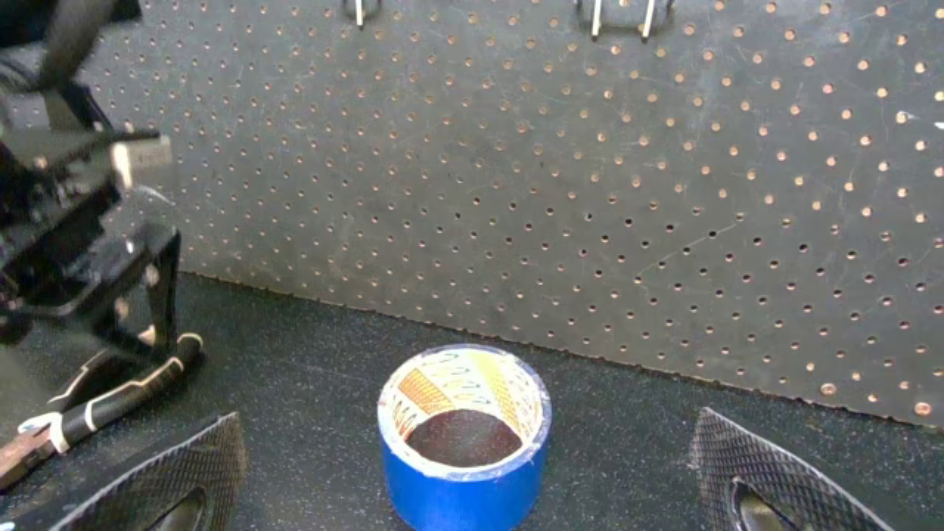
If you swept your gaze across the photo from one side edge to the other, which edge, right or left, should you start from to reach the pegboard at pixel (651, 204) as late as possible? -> Left.
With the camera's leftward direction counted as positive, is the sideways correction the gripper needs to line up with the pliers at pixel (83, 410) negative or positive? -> Positive.
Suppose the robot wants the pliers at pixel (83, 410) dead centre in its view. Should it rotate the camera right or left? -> Left.
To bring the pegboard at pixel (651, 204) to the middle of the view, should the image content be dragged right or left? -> Left.
